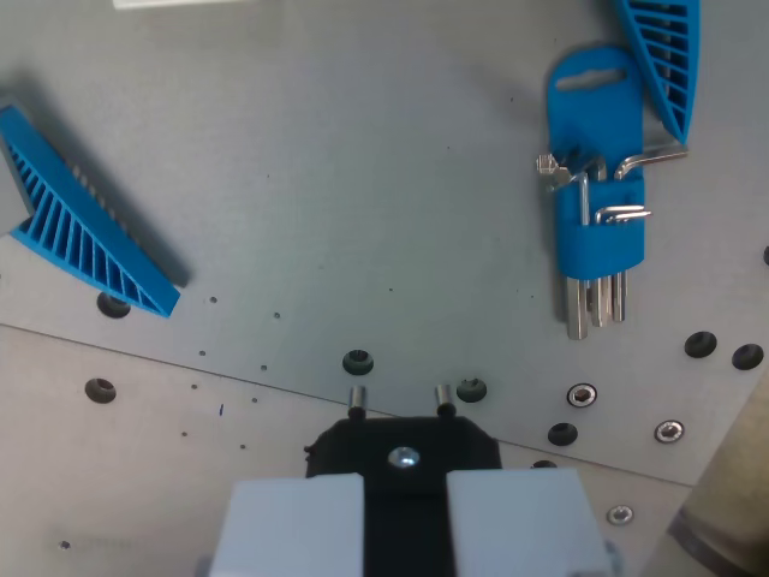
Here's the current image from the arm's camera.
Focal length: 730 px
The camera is 36.2 cm above the work surface.
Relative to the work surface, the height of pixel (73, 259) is 3.1 cm.
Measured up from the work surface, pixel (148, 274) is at 1.9 cm.
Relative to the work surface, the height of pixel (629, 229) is 2.0 cm.
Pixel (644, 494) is 0.0 cm above the work surface.
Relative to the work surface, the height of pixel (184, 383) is 0.0 cm.
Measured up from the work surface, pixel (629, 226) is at 2.0 cm.
